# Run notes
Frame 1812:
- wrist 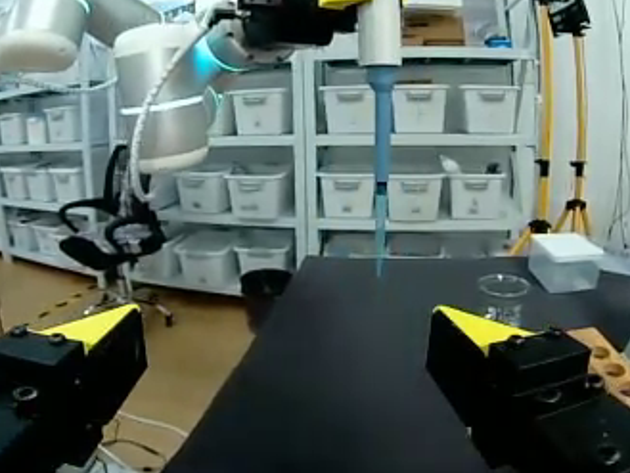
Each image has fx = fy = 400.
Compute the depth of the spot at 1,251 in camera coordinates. Around 9.3 feet.
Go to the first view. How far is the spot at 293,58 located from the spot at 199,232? Approximately 4.0 feet.
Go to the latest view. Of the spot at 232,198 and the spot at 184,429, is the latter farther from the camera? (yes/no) No
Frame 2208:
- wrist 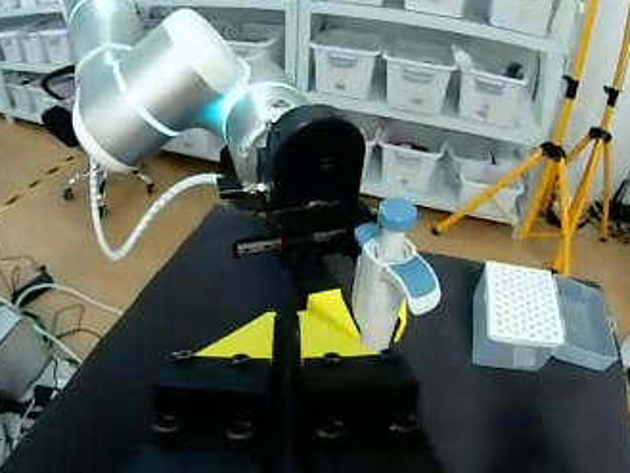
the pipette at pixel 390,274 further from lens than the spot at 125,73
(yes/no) No
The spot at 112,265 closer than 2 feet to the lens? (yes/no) No
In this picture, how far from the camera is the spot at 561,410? Roughly 1.3 feet.
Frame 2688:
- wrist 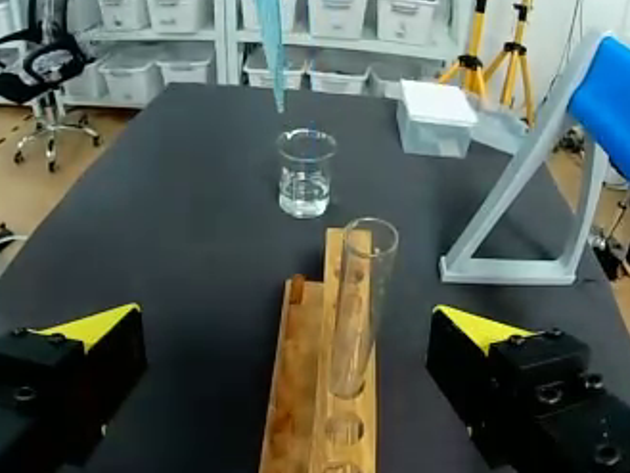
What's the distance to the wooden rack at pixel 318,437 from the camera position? Depth: 0.7 feet.
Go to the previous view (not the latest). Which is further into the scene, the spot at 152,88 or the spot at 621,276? My answer is the spot at 621,276.
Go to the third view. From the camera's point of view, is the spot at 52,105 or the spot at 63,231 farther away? The spot at 52,105, I'd say.
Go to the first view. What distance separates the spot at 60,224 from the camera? Depth: 8.4 feet.
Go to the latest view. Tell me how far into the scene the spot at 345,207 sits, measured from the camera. Roughly 1.6 feet.
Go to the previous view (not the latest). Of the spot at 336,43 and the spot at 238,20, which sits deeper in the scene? The spot at 238,20 is further.
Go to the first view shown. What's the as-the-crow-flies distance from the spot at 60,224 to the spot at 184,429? Approximately 6.7 feet.
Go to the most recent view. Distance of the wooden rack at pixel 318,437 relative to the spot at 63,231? Looks like 1.3 feet.
